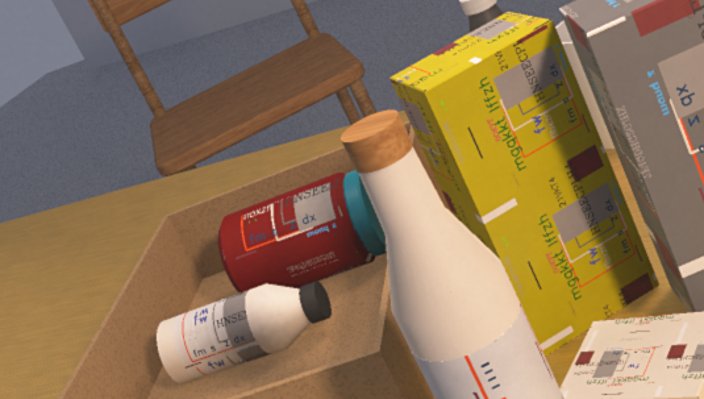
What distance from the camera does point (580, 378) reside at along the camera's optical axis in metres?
0.652

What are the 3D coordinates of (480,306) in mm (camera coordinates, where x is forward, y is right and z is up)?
(553, 61, -51)

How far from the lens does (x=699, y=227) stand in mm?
661

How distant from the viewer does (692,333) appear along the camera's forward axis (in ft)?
2.109

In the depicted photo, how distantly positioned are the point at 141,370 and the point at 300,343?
13.9cm

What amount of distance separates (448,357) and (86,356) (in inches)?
15.84

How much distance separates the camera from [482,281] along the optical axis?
1.819 feet

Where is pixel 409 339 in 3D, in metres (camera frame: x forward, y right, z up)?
(0.571, 0.028, -0.069)

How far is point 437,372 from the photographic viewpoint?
57.0 centimetres

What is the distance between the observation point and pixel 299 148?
1356mm

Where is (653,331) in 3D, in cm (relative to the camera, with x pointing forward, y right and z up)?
(66.2, 17.2, -7.5)

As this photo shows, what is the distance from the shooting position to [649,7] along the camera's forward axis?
613 millimetres

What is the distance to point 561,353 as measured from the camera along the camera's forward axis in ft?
2.427

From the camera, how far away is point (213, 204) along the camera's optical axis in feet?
3.545

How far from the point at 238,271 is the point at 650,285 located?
35.4 cm
